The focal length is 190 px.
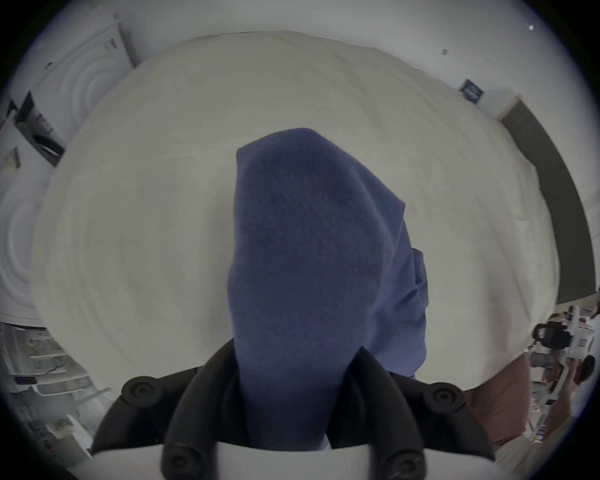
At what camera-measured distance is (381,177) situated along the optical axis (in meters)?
0.22

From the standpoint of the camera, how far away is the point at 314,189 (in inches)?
2.48

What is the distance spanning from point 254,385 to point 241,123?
28.4 centimetres

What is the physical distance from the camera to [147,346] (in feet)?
0.44

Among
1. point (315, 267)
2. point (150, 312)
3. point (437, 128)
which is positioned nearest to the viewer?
point (315, 267)

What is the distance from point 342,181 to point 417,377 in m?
0.24

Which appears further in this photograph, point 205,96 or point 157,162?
point 205,96

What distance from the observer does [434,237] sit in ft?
0.67

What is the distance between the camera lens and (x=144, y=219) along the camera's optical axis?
17.1 cm

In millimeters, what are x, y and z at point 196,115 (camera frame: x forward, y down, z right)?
(223, -198, -162)

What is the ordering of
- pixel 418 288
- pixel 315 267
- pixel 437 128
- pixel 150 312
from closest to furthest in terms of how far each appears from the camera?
1. pixel 315 267
2. pixel 150 312
3. pixel 418 288
4. pixel 437 128

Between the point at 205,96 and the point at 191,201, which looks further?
the point at 205,96

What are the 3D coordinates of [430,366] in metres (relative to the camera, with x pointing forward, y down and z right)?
(0.158, 0.156, 0.164)

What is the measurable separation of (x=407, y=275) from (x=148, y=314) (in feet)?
0.94

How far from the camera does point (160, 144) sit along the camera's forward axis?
7.96 inches

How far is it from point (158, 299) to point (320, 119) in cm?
31.2

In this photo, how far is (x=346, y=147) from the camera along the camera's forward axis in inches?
8.95

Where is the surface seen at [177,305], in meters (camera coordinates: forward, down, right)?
(0.150, 0.064, -0.121)

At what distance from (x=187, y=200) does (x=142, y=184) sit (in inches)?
3.46

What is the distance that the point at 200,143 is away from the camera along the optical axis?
0.21 metres

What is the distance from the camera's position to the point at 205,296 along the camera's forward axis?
158 millimetres

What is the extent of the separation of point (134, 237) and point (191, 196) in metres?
0.09

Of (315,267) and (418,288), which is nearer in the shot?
(315,267)
